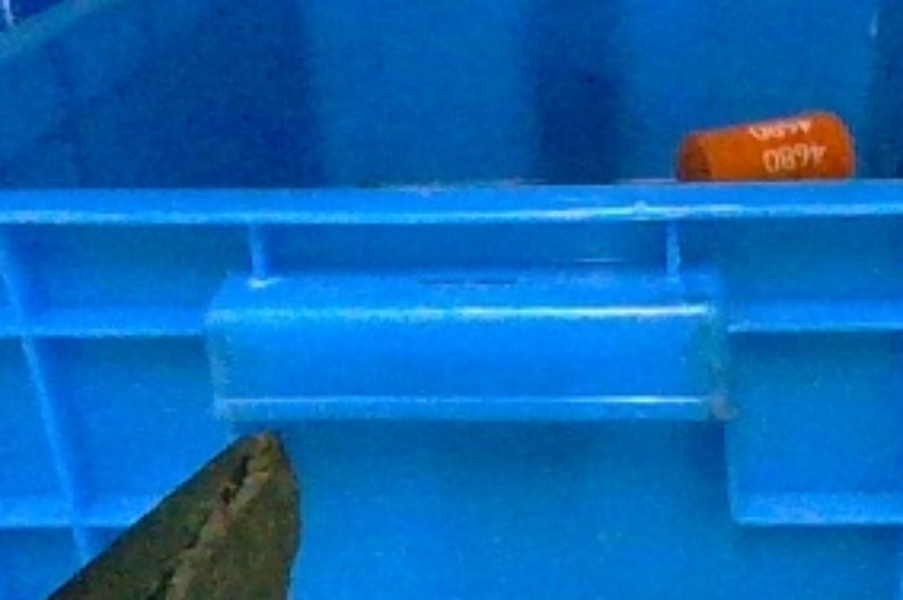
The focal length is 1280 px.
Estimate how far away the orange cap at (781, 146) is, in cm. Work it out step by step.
Actual span ≈ 8.3 cm
Edges: (681, 146), (853, 146)
Span in pixels = 853 - 681 = 172 px
Distance from the camera = focal length × actual span / span in pixels = 1280 × 8.3 / 172 = 61.8 cm
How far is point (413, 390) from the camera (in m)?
0.25
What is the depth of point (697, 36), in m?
0.66
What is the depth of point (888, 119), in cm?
62.0
